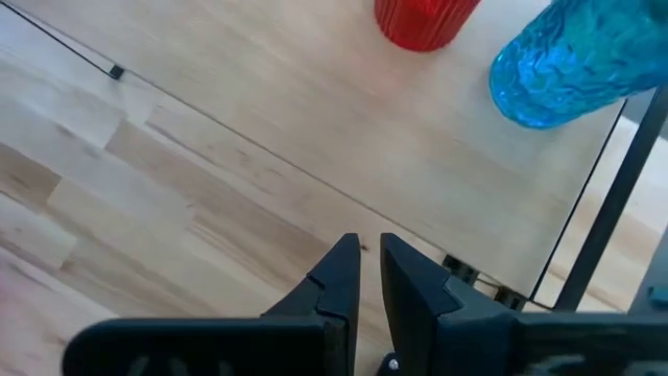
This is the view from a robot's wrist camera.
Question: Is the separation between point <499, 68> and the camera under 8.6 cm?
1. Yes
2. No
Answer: 2.

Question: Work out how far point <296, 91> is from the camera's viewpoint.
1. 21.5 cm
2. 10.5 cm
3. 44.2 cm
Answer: 1.

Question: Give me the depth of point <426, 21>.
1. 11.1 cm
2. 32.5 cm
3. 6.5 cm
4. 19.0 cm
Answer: 4.

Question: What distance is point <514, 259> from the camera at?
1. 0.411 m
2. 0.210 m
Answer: 2.

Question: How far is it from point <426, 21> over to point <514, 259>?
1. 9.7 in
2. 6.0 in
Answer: 2.

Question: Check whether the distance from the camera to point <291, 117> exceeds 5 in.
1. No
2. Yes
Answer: 2.

